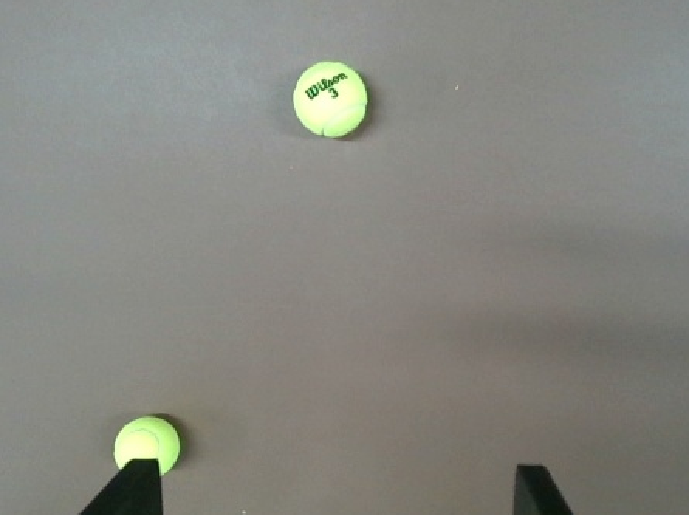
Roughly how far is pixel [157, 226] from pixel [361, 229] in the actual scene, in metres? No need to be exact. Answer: 0.22m
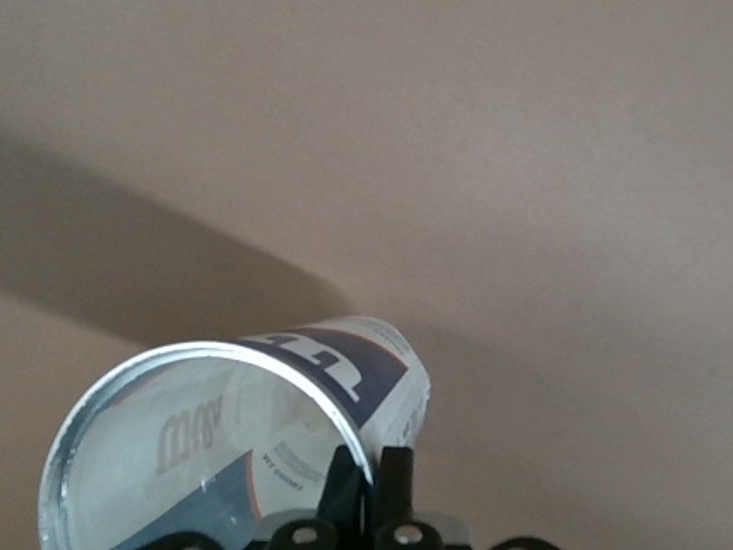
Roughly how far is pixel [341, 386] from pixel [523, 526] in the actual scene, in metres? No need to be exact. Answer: 0.34m
